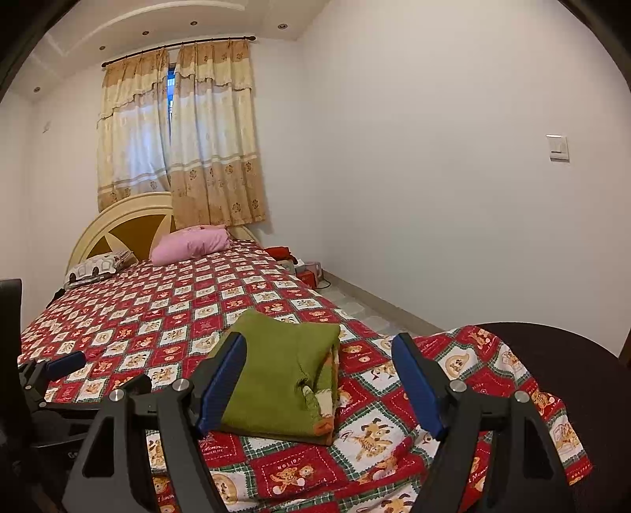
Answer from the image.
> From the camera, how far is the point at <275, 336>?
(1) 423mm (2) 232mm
1
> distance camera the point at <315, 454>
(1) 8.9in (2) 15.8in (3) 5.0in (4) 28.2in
1
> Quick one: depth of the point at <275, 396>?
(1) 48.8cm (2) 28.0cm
2
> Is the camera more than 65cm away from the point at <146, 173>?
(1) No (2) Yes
2
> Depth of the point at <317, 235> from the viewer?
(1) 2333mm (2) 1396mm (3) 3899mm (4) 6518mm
1
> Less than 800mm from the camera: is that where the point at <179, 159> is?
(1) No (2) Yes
1
